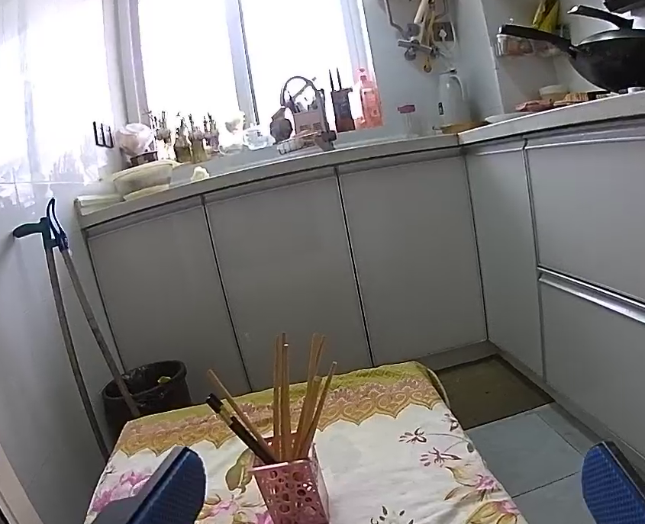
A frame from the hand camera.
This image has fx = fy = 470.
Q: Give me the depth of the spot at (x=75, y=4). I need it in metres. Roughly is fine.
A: 1.44 metres.
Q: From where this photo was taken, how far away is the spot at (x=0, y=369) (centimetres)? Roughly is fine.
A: 77 centimetres.
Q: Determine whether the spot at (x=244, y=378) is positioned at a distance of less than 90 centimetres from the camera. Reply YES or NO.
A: NO.
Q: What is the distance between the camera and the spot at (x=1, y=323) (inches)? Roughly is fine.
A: 32 inches.
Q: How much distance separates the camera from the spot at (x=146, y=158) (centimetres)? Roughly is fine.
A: 187 centimetres.
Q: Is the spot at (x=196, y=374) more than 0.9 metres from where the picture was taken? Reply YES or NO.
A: YES.
